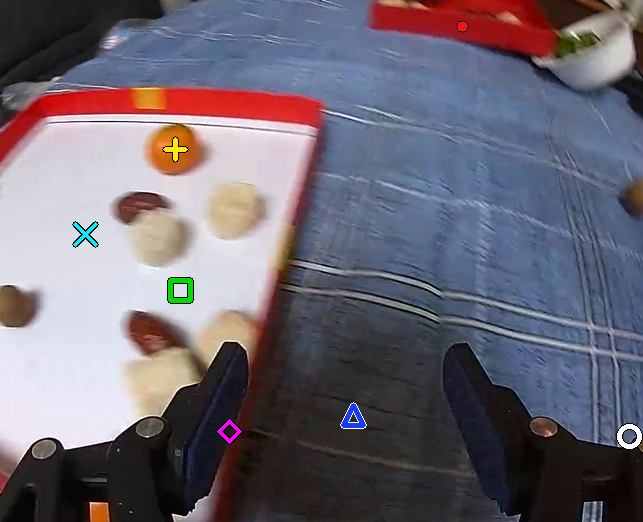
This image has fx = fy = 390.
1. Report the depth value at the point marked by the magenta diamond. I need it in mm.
Roughly 89 mm.
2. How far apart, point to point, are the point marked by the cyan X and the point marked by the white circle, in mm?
Close to 313 mm.
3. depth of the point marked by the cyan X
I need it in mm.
Roughly 193 mm from the viewpoint.
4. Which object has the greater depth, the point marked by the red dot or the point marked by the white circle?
I think the point marked by the red dot.
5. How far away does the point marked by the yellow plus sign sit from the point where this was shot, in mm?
Roughly 208 mm from the viewpoint.
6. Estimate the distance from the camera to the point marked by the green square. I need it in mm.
Its depth is about 175 mm.
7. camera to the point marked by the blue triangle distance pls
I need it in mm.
Estimated at 146 mm.
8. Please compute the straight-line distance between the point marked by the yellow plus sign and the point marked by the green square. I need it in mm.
Looks like 89 mm.
